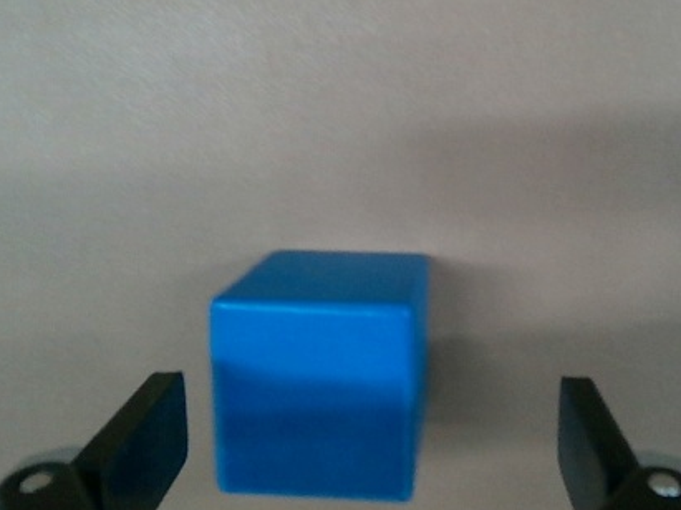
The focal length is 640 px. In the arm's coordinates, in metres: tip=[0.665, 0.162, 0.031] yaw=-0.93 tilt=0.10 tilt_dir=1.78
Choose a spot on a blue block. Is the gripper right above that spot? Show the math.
Blue block: at (320, 331)
Where the gripper would land: (379, 393)
Gap right in the picture ≈ -0.012 m
Gap up in the picture ≈ 0.021 m
Picture right, in the arm's axes = (cos(yaw), sin(yaw)) = (cos(-0.93), sin(-0.93)) = (0.598, -0.802)
Picture up, in the arm's axes = (-sin(yaw), cos(yaw)) = (0.802, 0.598)
Move = gap right × picture right + gap up × picture up = -0.012 × (0.598, -0.802) + 0.021 × (0.802, 0.598) = (0.010, 0.022) m
Goal = tip + move = (0.665, 0.162) + (0.010, 0.022) = (0.675, 0.184) m
Length of the move = √(0.010² + 0.022²) = 0.024 m
Lined up (within 0.02 m)? 0.024 ≥ 0.02, so no
